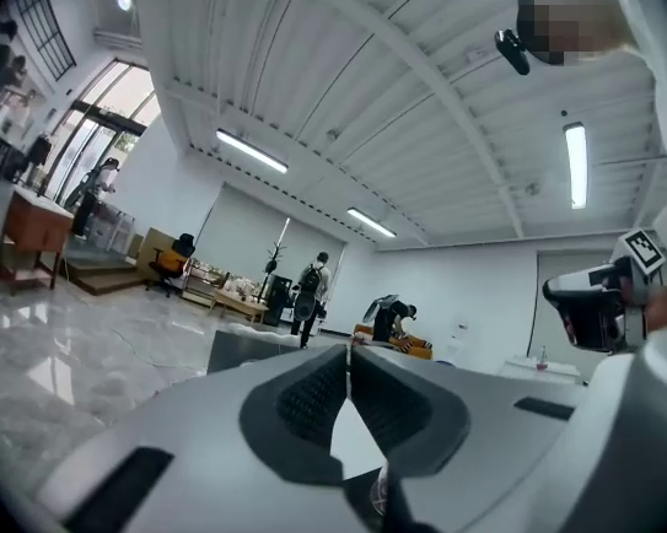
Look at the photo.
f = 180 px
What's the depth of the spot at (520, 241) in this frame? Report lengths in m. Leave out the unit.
2.36
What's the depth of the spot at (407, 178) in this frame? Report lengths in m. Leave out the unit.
2.40
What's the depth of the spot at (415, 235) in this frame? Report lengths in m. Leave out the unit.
3.59
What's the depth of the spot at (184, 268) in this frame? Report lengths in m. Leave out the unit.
3.13
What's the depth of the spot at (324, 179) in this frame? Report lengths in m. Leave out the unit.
3.14
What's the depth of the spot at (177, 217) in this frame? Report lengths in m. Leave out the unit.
3.12
